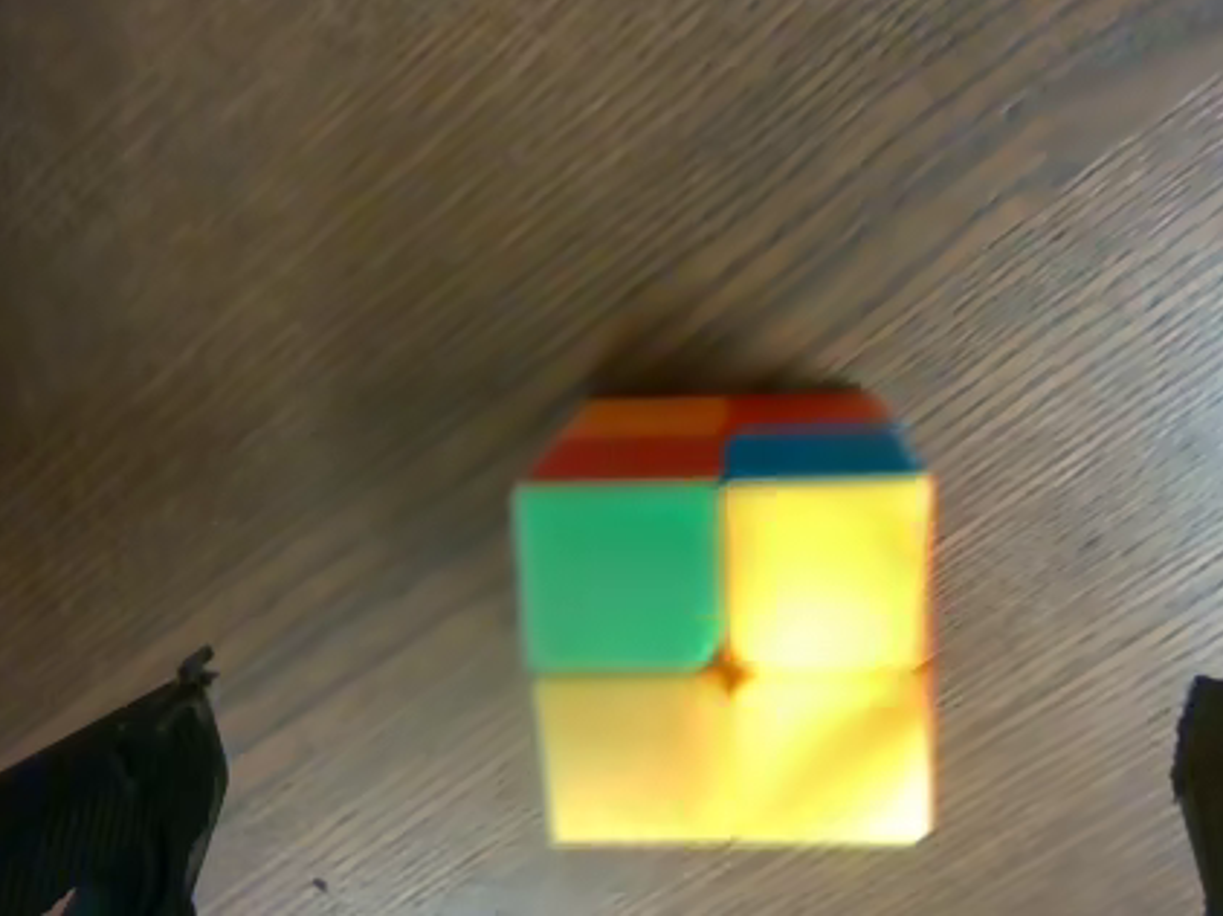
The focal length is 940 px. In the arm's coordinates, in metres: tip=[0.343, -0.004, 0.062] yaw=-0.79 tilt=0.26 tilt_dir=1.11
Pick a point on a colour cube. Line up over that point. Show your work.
Colour cube: pixel (728, 624)
Spot straight below the gripper: (691, 637)
Offset right in the picture ≈ 0.005 m
Offset up in the picture ≈ 0.002 m
Picture right, in the arm's axes = (cos(yaw), sin(yaw)) = (cos(-0.79), sin(-0.79)) = (0.704, -0.710)
Picture up, in the arm's axes = (-sin(yaw), cos(yaw)) = (0.710, 0.704)
Move = offset right * picture right + offset up * picture up = 0.005 * (0.704, -0.710) + 0.002 * (0.710, 0.704) = (0.005, -0.002) m
New position = tip + move = (0.343, -0.004) + (0.005, -0.002) = (0.348, -0.006) m
Length of the move = sqrt(0.005^2 + (-0.002)^2) = 0.005 m
Lined up before the move (within 0.02 m)? 0.005 < 0.02, so yes
